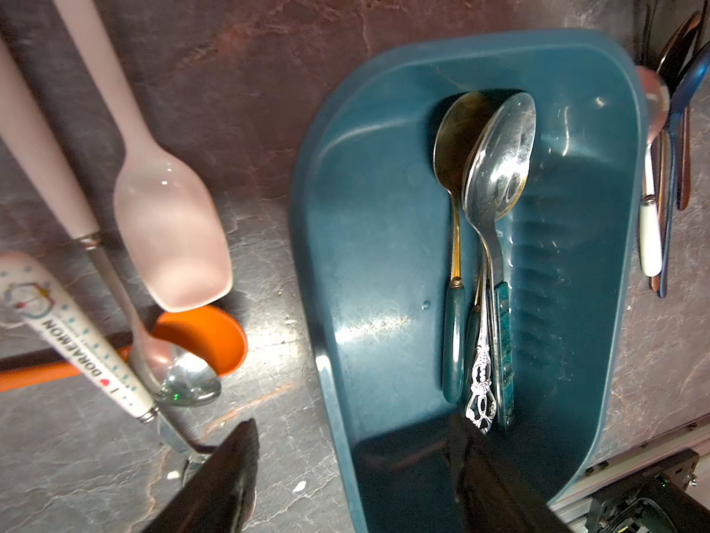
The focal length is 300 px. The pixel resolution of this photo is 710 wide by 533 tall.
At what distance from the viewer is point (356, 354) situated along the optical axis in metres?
0.189

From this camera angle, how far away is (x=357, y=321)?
0.598 feet

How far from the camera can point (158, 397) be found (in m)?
0.148

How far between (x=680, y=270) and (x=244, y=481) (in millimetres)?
418

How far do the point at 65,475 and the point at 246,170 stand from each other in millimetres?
169

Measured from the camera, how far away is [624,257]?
0.159 meters

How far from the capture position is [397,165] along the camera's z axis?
0.164m

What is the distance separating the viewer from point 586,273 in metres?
0.178

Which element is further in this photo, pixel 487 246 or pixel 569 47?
pixel 487 246

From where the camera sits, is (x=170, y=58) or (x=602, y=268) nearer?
(x=170, y=58)

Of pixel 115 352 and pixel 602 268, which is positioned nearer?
pixel 115 352

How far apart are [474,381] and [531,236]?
10.0 cm

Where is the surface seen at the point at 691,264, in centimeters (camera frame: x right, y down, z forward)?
(34.0, -0.2, 30.1)

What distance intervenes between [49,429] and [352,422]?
15.7cm

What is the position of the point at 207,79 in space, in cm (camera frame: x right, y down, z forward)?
(-6.3, -7.5, 12.7)

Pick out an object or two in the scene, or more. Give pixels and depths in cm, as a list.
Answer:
- dark teal storage box (374, 240): 17.2 cm
- pink spoon (171, 231): 12.6 cm
- orange spoon (203, 336): 14.4 cm
- Doraemon-handled spoon (84, 341): 11.9 cm

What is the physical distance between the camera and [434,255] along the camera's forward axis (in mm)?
188

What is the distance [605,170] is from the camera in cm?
15.4
